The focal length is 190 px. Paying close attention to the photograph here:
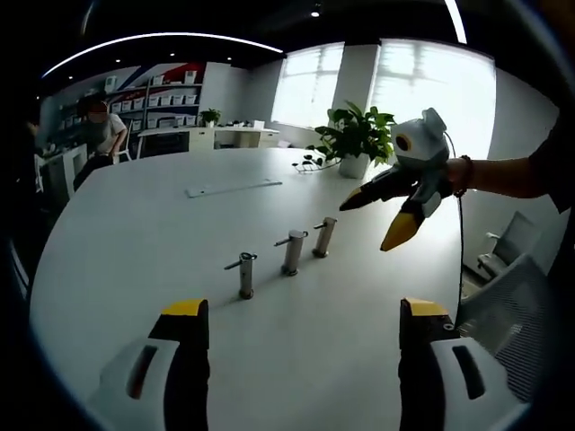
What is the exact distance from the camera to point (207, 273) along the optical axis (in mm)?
229

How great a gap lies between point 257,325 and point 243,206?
0.29 m

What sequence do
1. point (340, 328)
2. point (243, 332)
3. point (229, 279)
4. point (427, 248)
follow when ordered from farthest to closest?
point (427, 248), point (229, 279), point (340, 328), point (243, 332)

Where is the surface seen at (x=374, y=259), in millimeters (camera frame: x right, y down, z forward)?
(136, 75, 326)

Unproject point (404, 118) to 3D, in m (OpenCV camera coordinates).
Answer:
(1.374, -1.319, 1.979)

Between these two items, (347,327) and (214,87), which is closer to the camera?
(347,327)

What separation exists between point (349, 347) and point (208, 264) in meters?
0.21

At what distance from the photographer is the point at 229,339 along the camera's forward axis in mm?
157

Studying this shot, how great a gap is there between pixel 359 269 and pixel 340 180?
533 millimetres

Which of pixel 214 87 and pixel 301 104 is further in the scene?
pixel 214 87

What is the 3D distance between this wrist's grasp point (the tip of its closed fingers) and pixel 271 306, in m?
0.11

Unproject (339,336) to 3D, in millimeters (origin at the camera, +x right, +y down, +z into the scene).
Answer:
(44, 134, 184)

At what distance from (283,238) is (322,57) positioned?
3.93 m

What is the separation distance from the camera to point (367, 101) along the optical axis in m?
2.25

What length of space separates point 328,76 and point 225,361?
3.77m

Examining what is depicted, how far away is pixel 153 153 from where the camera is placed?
3.11 metres

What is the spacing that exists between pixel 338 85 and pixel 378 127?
252.0 centimetres

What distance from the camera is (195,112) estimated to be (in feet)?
13.06

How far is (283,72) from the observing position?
3469 mm

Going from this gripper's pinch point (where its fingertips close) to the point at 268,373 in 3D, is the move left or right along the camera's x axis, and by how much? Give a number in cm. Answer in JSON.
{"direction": "left", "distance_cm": 3.4}

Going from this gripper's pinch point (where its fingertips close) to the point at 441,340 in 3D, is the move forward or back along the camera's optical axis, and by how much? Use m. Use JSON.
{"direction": "back", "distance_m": 0.063}

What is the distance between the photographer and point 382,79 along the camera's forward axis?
201.1cm

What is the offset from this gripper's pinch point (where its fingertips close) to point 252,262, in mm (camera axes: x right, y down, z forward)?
(-53, -14, 73)

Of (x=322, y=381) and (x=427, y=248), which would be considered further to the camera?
(x=427, y=248)

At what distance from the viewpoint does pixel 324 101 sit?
289.7 centimetres

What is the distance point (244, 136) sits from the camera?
3407 mm

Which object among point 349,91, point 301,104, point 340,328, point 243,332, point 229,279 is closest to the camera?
point 243,332
